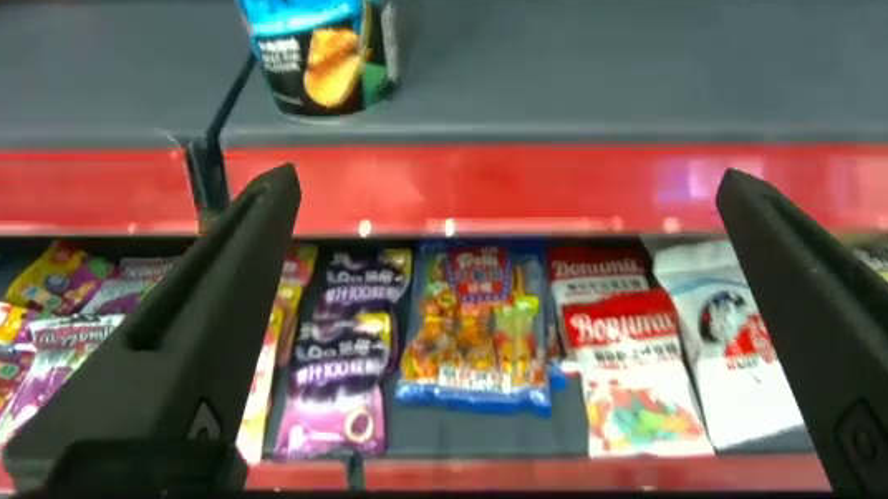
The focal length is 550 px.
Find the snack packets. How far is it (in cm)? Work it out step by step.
Position in the image: (472, 342)
Edges: (410, 322), (545, 326)
Size in the image = √((545 − 410)² + (326 − 322)²) = 135 px
True size ≈ 15.1 cm
Distance = focal length × true size ÷ size in the image = 550 × 15.1 ÷ 135 = 61.5 cm
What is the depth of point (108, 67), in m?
0.29
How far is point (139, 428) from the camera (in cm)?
6.5
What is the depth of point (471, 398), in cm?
55.5
